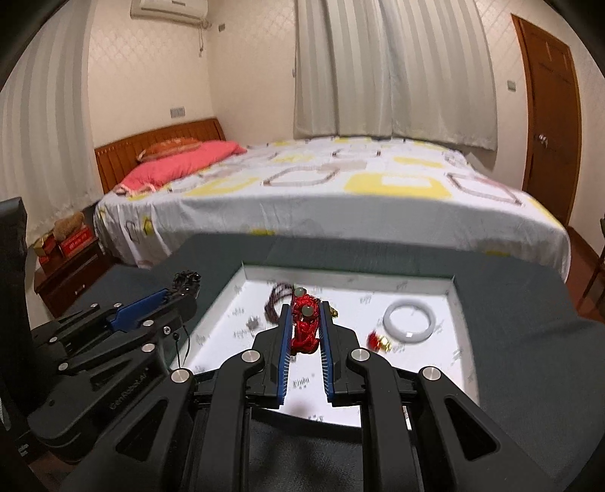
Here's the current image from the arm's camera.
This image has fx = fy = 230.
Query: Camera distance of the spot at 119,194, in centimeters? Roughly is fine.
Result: 97 centimeters.
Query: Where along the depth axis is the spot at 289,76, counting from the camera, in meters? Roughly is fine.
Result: 1.53 meters.
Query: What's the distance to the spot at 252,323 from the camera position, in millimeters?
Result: 291 millimeters.
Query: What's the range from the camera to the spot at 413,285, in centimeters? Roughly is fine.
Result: 30 centimeters.
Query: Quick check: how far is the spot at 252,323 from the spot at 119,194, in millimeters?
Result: 1273 millimeters.
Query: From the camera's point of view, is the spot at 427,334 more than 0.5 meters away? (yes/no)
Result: No.
